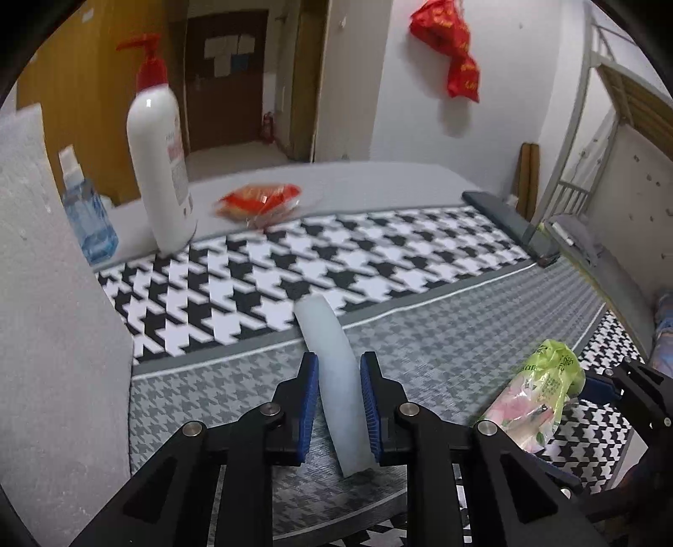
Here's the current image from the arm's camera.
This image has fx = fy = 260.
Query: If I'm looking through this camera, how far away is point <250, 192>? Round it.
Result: ~24 centimetres
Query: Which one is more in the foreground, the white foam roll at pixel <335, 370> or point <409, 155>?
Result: The white foam roll at pixel <335, 370>
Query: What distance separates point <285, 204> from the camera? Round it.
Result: ~23 centimetres
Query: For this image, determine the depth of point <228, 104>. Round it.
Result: ~248 centimetres
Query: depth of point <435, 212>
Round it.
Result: ~29 centimetres
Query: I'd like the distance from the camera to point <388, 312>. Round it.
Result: ~18 centimetres
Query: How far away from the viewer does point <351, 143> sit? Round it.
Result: ~128 centimetres
